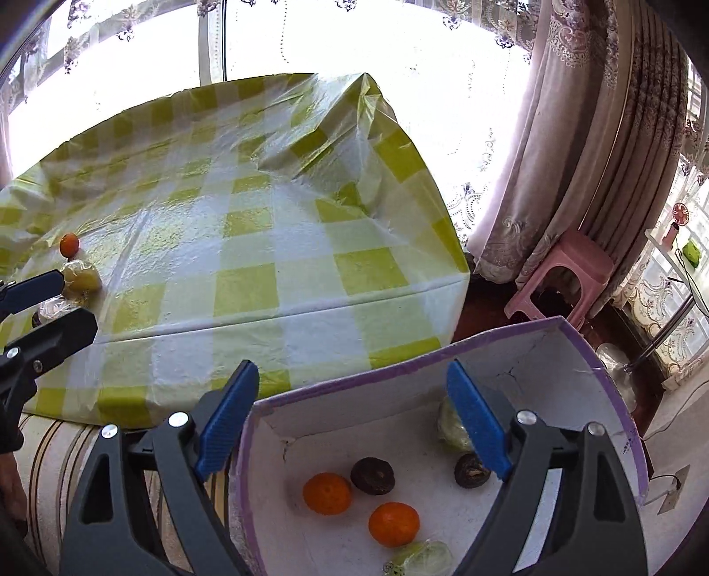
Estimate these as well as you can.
Q: Can you tell me which is farther away, the spot at [437, 283] or the spot at [500, 426]?
A: spot at [437, 283]
Q: Estimate the camera's range to the spot at [491, 106]. [centimetres] Just the number.
A: 66.7
Q: The spot at [232, 332] closer than 40 centimeters to the lens?
A: yes
Q: Could you tell me how far apart the spot at [500, 426] and the spot at [522, 249] really are? [centimetres] Just the number.
A: 110.3
Q: What's the distance from my viewpoint to the spot at [294, 263]? [centimetres] Just the number.
A: 25.3
